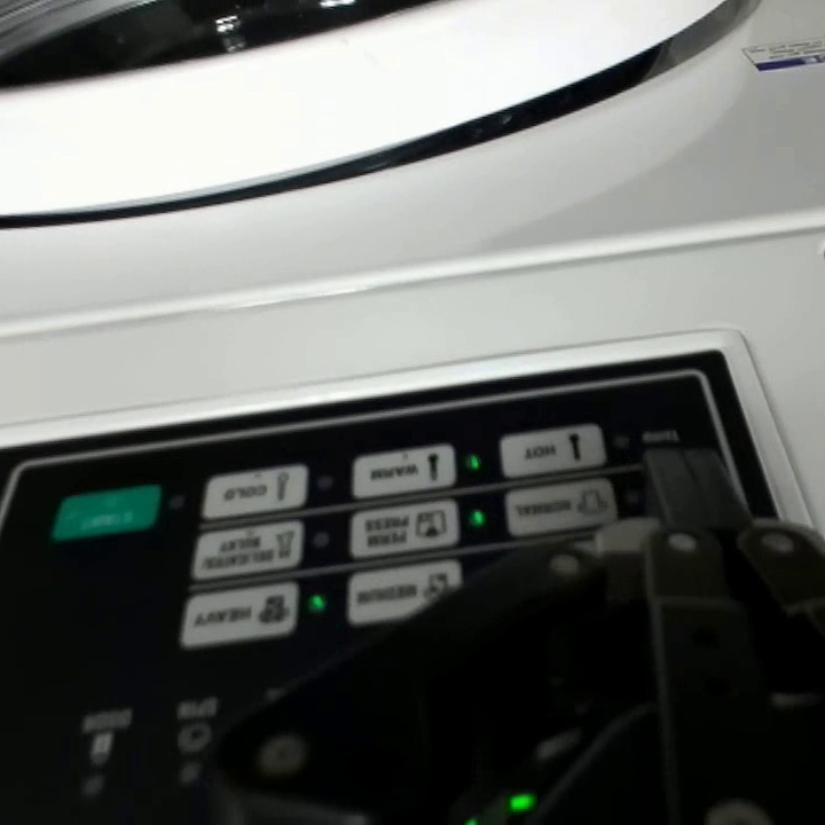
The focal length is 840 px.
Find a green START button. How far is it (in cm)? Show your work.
Position in the image: (114, 511)
Endpoints: (55, 519), (158, 505)
Apparent span = sqrt((158 - 55)**2 + (519 - 505)**2) = 104 px
Actual span ~ 2.4 cm
Depth = focal length * actual span / apparent span = 840 * 2.4 / 104 = 19.4 cm
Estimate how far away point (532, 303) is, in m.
0.23
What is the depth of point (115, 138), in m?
0.28
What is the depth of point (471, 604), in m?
0.11
